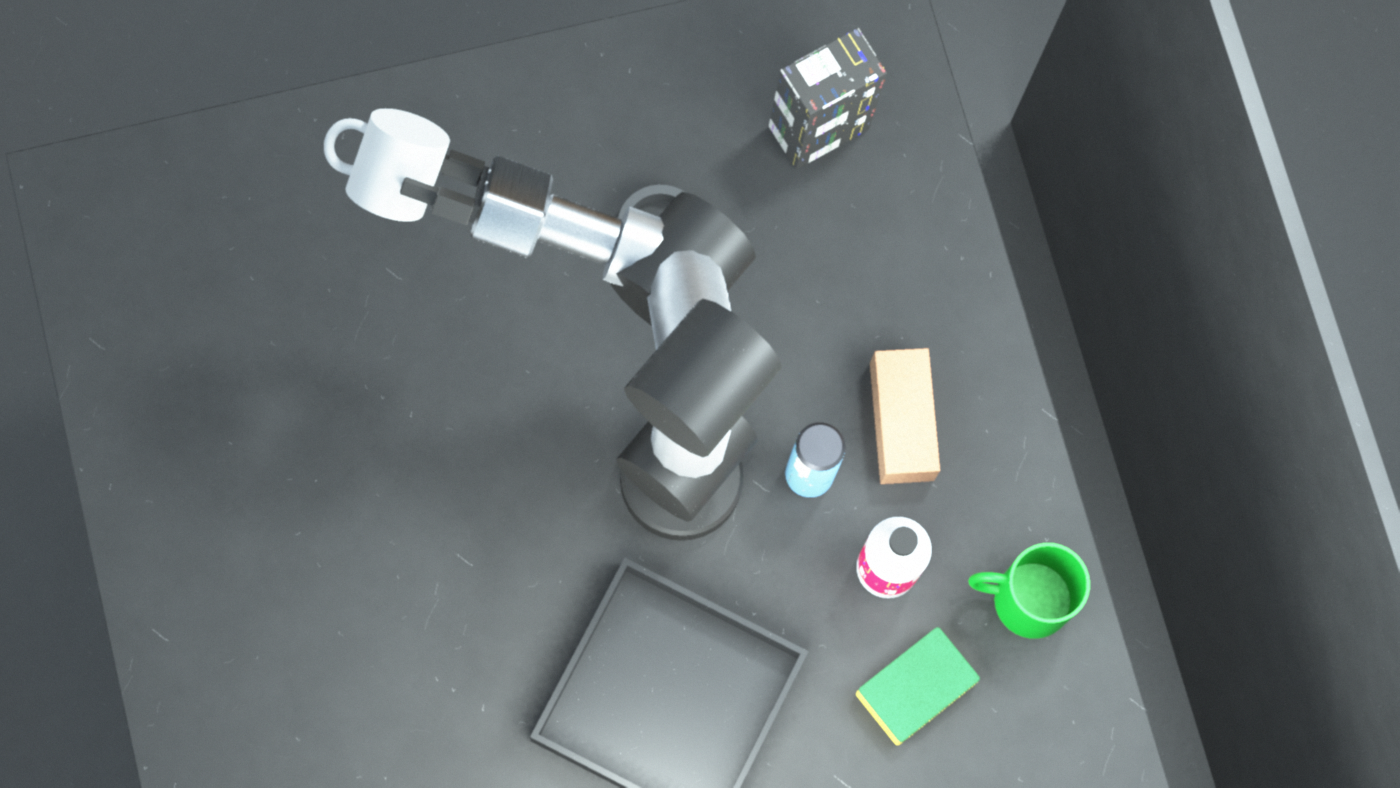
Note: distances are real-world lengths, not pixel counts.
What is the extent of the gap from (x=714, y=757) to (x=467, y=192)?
690mm

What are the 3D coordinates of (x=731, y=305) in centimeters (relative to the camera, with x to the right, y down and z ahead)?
(3.5, -9.9, 300.2)

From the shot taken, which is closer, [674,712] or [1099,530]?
[674,712]

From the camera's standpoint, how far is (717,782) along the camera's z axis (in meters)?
2.863

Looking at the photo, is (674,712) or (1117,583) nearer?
(674,712)

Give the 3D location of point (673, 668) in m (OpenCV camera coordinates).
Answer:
(-0.028, 0.295, 2.892)

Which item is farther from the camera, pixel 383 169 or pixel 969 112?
pixel 969 112

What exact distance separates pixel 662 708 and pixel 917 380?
1.482ft

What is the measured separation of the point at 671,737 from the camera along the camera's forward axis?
9.425 ft

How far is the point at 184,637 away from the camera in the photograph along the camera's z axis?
2877 mm

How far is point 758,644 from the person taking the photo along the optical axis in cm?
290.3

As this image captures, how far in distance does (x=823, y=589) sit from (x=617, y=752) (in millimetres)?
286

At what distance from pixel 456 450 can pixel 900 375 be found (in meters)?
0.492

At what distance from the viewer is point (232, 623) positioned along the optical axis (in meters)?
2.883

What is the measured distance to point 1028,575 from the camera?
2.937m

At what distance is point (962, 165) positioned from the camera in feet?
10.034

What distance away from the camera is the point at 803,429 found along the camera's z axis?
2834 millimetres
